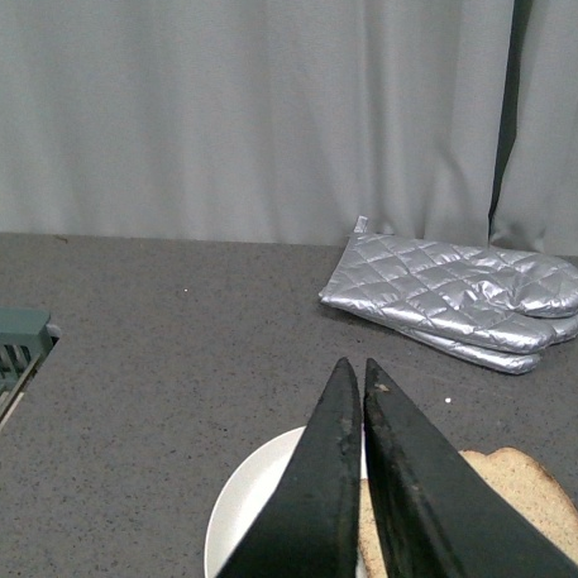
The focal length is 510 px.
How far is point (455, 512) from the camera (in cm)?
6.2
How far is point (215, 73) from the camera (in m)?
0.548
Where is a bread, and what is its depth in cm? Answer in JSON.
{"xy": [517, 477], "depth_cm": 33.9}
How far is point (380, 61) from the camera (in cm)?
53.3
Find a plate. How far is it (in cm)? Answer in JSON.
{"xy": [253, 482], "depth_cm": 35.8}
